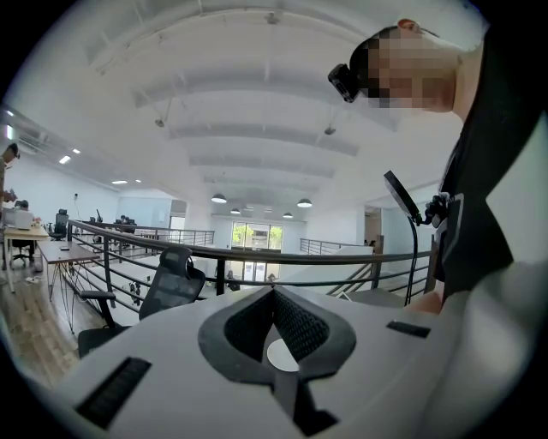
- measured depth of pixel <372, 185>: 2.88 meters
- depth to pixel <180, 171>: 3.84 meters
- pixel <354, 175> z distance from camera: 3.60 meters
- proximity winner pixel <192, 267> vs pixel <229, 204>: pixel <192, 267>
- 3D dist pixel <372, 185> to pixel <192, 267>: 4.00 meters
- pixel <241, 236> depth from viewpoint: 6.66 meters
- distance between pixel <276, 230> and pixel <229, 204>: 2.84 meters
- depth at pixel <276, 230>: 6.80 meters
